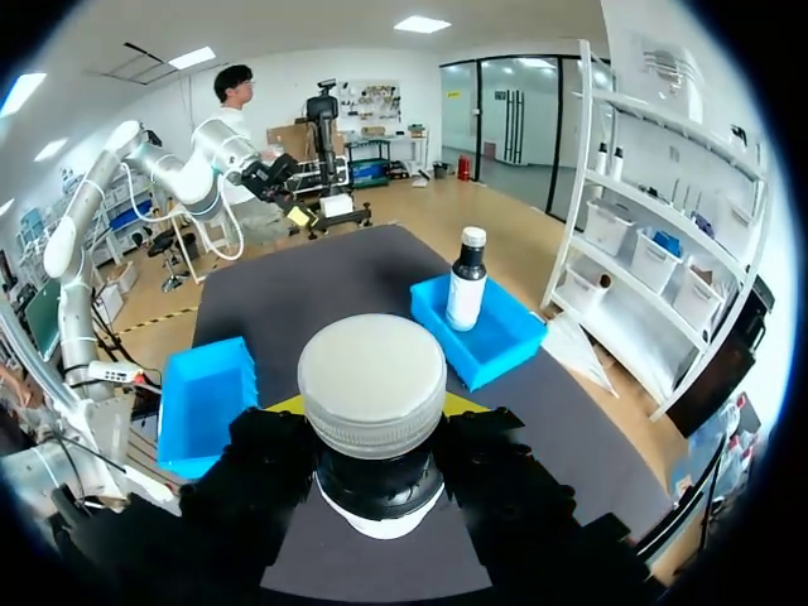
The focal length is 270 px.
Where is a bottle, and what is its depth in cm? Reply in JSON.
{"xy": [470, 274], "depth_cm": 43.2}
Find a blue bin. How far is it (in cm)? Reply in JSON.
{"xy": [506, 337], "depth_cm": 48.7}
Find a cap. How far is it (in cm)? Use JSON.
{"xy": [371, 371], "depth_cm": 7.4}
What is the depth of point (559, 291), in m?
1.481
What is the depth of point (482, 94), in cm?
313.3
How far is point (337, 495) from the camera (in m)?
0.084
